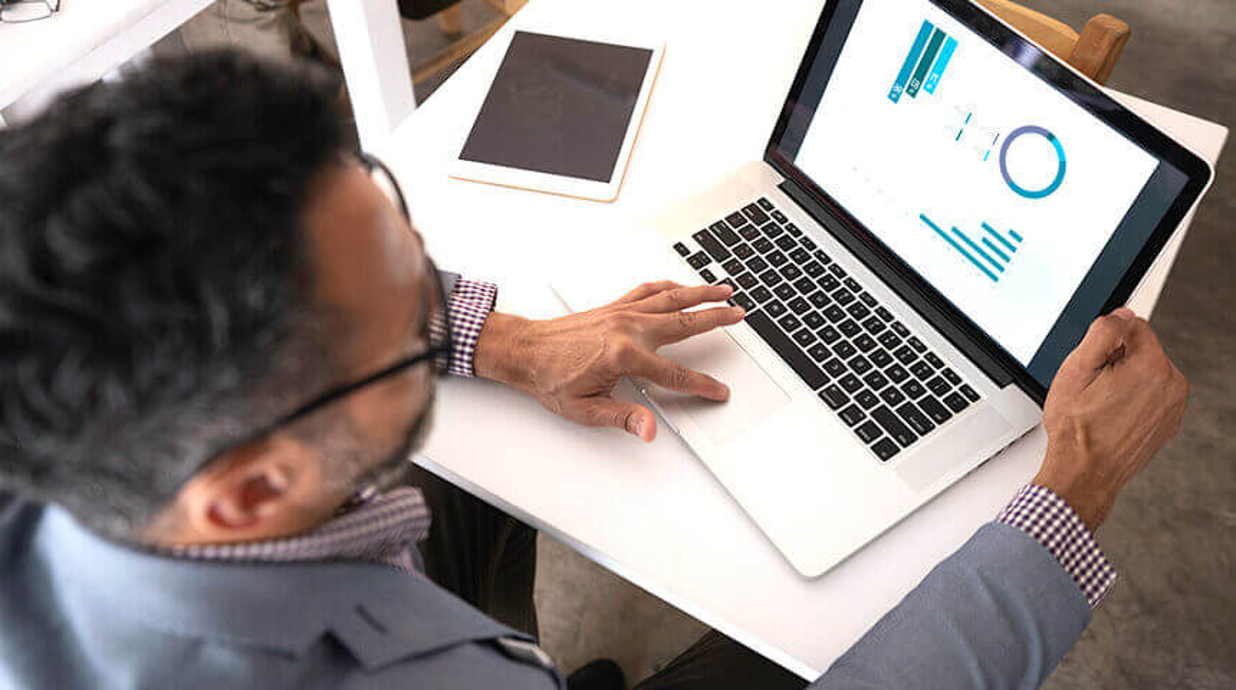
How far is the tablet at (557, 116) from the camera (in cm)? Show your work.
Endpoints: (450, 176), (664, 46)
True span ≈ 33.3 cm
Apparent span = √((664 - 450)² + (176 - 46)²) = 250 px
Focal length ≈ 880 px
Distance from the camera = focal length × true span / apparent span = 880 × 33.3 / 250 = 117.2 cm
